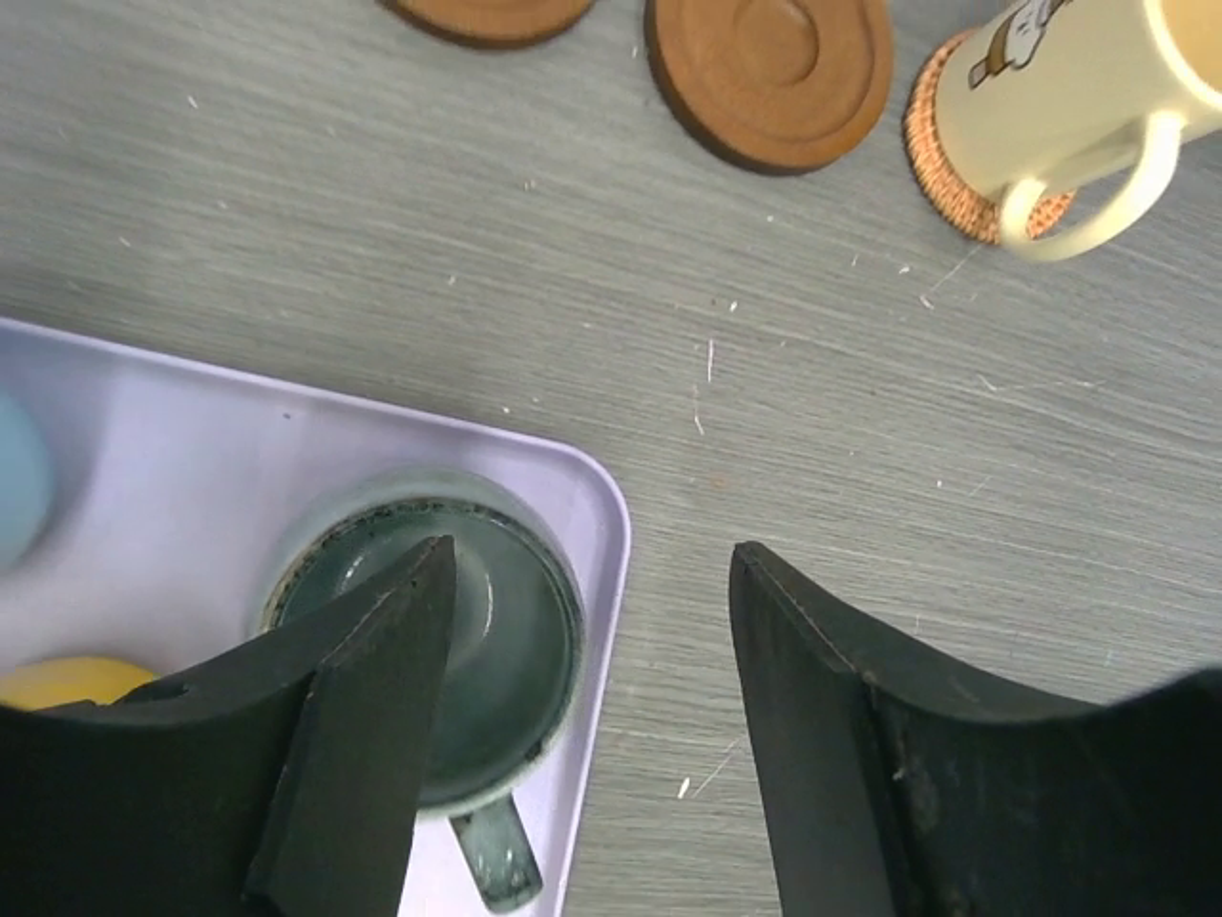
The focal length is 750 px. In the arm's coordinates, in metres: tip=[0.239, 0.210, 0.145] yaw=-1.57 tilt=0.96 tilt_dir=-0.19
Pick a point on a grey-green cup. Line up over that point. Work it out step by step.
Grey-green cup: pixel (520, 631)
Going straight down, the gripper lands at: (545, 547)
Error right in the picture ≈ -0.003 m
Error up in the picture ≈ -0.025 m
Picture right, in the arm's axes = (cos(yaw), sin(yaw)) = (cos(-1.57), sin(-1.57)) = (0.001, -1.000)
Picture up, in the arm's axes = (-sin(yaw), cos(yaw)) = (1.000, 0.001)
Move = error right * picture right + error up * picture up = -0.003 * (0.001, -1.000) + (-0.025) * (1.000, 0.001) = (-0.025, 0.003) m
Goal = tip + move = (0.239, 0.210) + (-0.025, 0.003) = (0.214, 0.213) m
Distance to move = sqrt((-0.025)^2 + 0.003^2) = 0.025 m
Lined up before moving (within 0.02 m)? 0.025 >= 0.02, so no
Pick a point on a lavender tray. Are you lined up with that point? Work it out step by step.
Lavender tray: pixel (188, 463)
Going straight down, the gripper lands at: (545, 547)
Error right in the picture ≈ -0.104 m
Error up in the picture ≈ 0.024 m
Picture right, in the arm's axes = (cos(yaw), sin(yaw)) = (cos(-1.57), sin(-1.57)) = (0.001, -1.000)
Picture up, in the arm's axes = (-sin(yaw), cos(yaw)) = (1.000, 0.001)
Move = error right * picture right + error up * picture up = -0.104 * (0.001, -1.000) + 0.024 * (1.000, 0.001) = (0.024, 0.104) m
Goal = tip + move = (0.239, 0.210) + (0.024, 0.104) = (0.263, 0.314) m
Distance to move = sqrt(0.024^2 + 0.104^2) = 0.107 m
Lined up (within 0.02 m)? 0.107 >= 0.02, so no
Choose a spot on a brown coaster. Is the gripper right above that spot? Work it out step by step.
Brown coaster: pixel (774, 81)
Going straight down, the gripper lands at: (545, 547)
Error right in the picture ≈ 0.108 m
Error up in the picture ≈ 0.185 m
Picture right, in the arm's axes = (cos(yaw), sin(yaw)) = (cos(-1.57), sin(-1.57)) = (0.001, -1.000)
Picture up, in the arm's axes = (-sin(yaw), cos(yaw)) = (1.000, 0.001)
Move = error right * picture right + error up * picture up = 0.108 * (0.001, -1.000) + 0.185 * (1.000, 0.001) = (0.185, -0.108) m
Goal = tip + move = (0.239, 0.210) + (0.185, -0.108) = (0.424, 0.102) m
Distance to move = sqrt(0.185^2 + (-0.108)^2) = 0.214 m
Lined up (within 0.02 m)? 0.214 >= 0.02, so no
